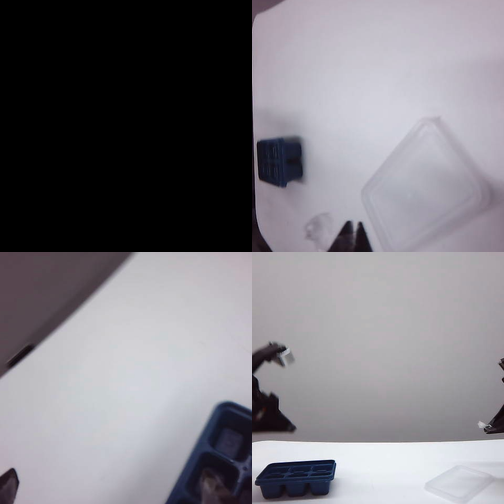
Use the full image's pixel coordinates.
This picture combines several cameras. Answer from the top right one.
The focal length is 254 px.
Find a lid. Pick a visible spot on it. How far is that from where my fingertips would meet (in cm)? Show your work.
Where the fingertips would meet: at (353, 226), depth: about 9.6 cm
Lid: at (430, 189), depth: about 18.9 cm
Forward = object depth - fingertip depth = 18.9 - 9.6 = 9.3 cm
Right of the fingertips: about 4.8 cm
Down from the fingertips: about 0.9 cm
Distance = sqrt(forward^2 + right^2 + down^2) = sqrt(9.3^2 + 4.8^2 + 0.9^2) = 10.5 cm
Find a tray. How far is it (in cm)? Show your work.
Position in the image: (279, 162)
Opposite edges: (278, 137), (282, 187)
Span in the image = sqrt((282 - 278)^2 + (187 - 137)^2) = 50 px
Actual span: about 6.8 cm
Depth = focal length * actual span / span in the image = 254 * 6.8 / 50 = 34.5 cm
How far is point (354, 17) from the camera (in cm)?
26.3
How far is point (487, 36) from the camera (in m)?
0.154
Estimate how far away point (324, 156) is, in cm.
32.0
